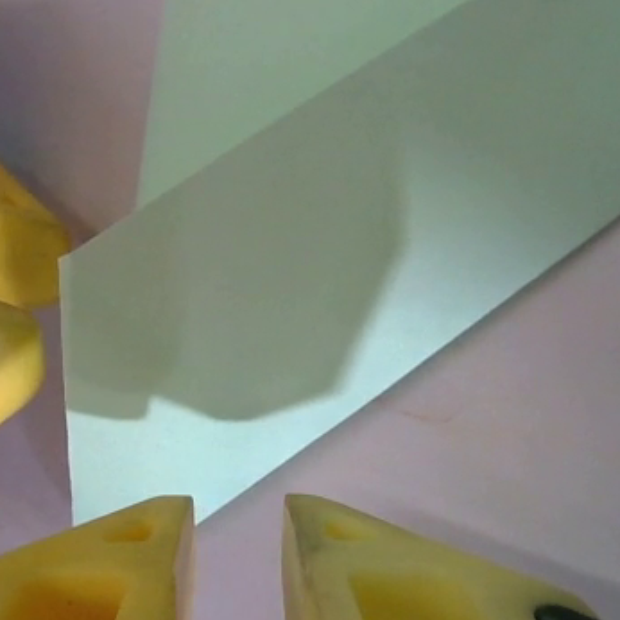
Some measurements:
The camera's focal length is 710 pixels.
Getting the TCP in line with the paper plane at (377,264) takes 2 cm to the right and 3 cm up.
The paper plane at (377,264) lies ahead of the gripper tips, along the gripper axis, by 2 cm.
